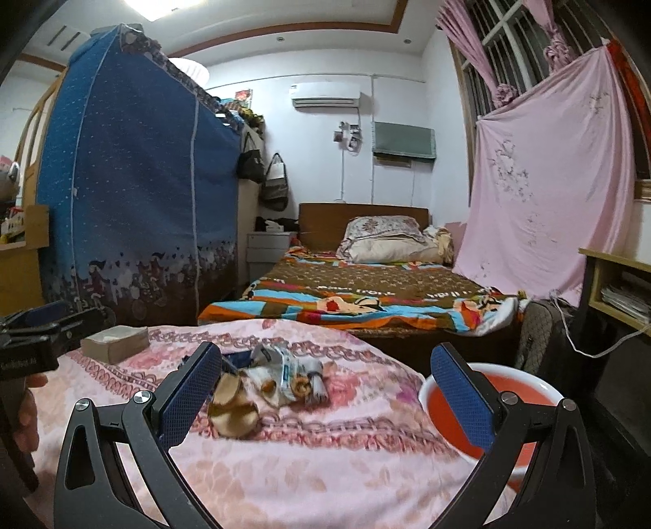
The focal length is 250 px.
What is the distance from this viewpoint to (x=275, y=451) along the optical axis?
16.4 centimetres

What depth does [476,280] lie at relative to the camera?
56.74 inches

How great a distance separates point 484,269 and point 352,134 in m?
2.022

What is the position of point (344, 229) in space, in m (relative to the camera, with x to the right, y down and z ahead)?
(0.221, -0.446, 2.603)

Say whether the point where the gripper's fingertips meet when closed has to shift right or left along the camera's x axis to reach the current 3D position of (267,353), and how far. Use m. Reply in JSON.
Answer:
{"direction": "left", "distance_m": 0.072}

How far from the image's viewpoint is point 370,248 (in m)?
2.102

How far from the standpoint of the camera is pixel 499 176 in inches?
49.64

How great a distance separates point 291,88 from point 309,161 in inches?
37.20

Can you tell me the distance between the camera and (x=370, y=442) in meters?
0.176

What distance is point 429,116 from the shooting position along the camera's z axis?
237.2 cm

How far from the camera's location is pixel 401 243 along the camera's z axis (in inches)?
81.87

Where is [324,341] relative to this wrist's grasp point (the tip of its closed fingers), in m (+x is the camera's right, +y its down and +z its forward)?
(0.001, 0.075, 0.264)

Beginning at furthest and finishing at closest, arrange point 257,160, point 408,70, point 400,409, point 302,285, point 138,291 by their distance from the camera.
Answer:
1. point 408,70
2. point 257,160
3. point 302,285
4. point 138,291
5. point 400,409

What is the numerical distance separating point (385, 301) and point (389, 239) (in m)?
1.175

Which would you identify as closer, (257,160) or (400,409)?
(400,409)

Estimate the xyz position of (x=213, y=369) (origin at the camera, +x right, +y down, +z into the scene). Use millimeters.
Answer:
(-49, 44, 99)

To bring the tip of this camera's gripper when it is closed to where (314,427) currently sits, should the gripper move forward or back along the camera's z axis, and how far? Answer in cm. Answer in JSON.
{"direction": "forward", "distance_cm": 8.2}

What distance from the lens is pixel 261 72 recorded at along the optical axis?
93.97 inches

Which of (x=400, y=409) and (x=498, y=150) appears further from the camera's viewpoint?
(x=498, y=150)

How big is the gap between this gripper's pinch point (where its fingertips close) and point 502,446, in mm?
100

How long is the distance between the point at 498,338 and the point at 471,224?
122.0 centimetres

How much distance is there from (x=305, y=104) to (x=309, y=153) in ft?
2.051

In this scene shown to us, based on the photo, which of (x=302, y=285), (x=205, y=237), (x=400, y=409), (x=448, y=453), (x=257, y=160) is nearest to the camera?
(x=448, y=453)

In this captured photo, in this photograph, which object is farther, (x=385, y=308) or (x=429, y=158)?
(x=429, y=158)

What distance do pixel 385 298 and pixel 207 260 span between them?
1082mm

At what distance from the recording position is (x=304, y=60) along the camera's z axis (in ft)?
7.625

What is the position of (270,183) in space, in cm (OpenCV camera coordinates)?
(-57.1, -96.9, 258.7)
